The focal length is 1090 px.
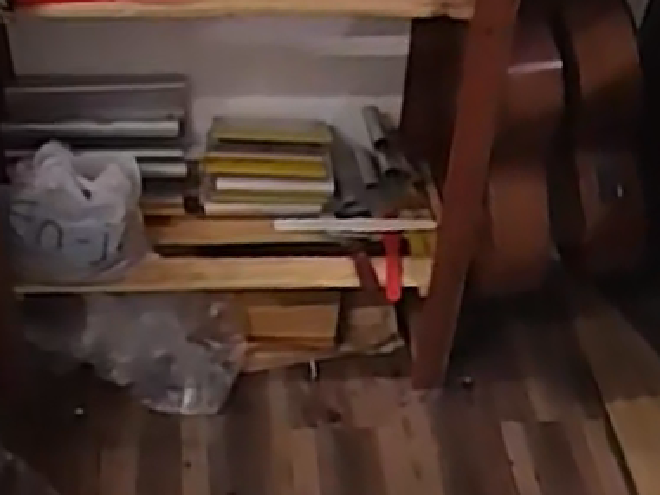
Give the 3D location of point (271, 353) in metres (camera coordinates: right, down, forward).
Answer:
(-0.112, 0.203, 2.066)

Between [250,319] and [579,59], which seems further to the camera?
[250,319]

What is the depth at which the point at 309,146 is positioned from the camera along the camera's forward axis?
1861 mm

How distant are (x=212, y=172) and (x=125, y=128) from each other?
17.9cm

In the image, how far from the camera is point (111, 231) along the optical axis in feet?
5.555

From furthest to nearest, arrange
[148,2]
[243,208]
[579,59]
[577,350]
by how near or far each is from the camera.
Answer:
[577,350]
[243,208]
[579,59]
[148,2]

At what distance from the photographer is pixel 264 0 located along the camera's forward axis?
59.62 inches

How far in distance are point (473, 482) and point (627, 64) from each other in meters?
0.761

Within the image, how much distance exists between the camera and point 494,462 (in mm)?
1918

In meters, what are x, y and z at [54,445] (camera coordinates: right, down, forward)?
(-0.478, 0.345, 1.863)

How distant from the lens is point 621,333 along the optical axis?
7.032 feet

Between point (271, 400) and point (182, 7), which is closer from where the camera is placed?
point (182, 7)

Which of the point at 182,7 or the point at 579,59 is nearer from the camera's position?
the point at 182,7

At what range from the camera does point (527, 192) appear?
1668 mm

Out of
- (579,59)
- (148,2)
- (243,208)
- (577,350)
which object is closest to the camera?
(148,2)

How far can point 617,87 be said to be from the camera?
1582 mm

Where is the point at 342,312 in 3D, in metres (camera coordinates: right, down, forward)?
(0.022, 0.122, 2.044)

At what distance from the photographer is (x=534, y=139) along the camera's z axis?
1631 mm

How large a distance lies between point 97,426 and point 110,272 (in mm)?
335

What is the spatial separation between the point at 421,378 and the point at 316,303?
9.81 inches

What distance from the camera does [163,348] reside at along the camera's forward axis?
75.19 inches

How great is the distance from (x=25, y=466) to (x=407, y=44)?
983mm

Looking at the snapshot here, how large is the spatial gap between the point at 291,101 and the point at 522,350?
710 mm
